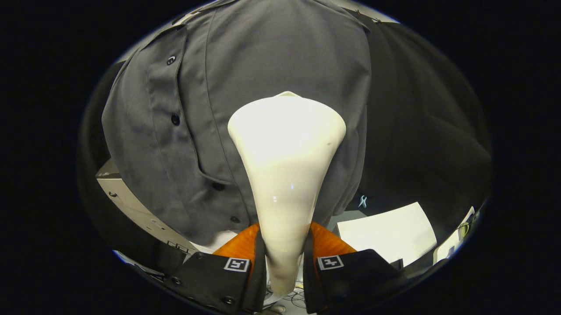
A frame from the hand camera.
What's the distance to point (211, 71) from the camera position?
Approx. 11.5 cm.
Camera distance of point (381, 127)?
Approx. 78.0 cm.
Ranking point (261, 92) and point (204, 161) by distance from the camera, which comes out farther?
Point (204, 161).
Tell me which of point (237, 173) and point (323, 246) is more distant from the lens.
Point (237, 173).
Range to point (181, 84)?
Approx. 11.4 cm.
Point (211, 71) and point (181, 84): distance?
Approx. 4.7 cm.
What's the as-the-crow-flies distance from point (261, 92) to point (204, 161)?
Approx. 12.1 cm.
